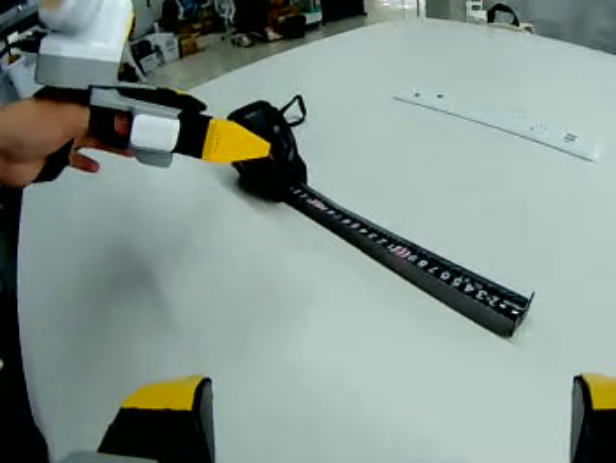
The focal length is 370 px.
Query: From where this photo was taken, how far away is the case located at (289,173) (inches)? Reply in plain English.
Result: Measured from the camera, the case located at (289,173) is 13.7 in away.
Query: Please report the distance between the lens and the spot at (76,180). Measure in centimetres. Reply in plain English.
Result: The estimated depth of the spot at (76,180) from the camera is 52.6 cm.
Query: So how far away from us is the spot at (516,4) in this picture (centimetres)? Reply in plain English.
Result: In this image, the depth of the spot at (516,4) is roughly 80.8 cm.
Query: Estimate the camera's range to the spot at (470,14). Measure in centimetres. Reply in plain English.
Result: Seen from the camera, the spot at (470,14) lies at a depth of 395.7 cm.
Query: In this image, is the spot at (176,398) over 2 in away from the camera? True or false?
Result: true
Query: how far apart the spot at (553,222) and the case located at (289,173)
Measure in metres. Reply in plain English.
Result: The estimated distance from the case located at (289,173) to the spot at (553,222) is 0.244 m.
